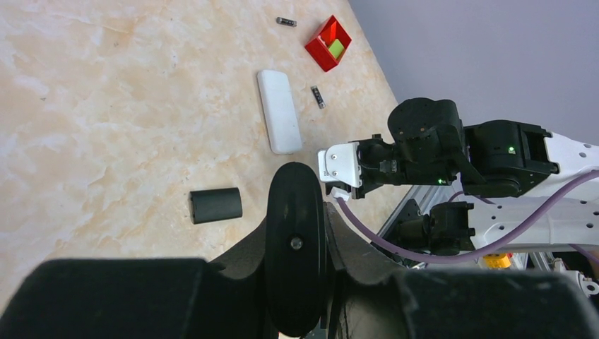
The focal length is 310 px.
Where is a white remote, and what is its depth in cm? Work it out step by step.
Pixel: (273, 80)
Edge pixels: (271, 70), (288, 153)
Span in pixels = √((288 - 271)² + (153 - 70)²) = 85 px
Physical span ≈ 13.5 cm
Depth = focal length × physical span / span in pixels = 310 × 13.5 / 85 = 49.2 cm
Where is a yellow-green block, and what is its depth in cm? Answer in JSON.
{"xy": [335, 49], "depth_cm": 59.7}
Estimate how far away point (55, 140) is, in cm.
29.1
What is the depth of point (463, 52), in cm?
67.5
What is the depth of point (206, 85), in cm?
41.4
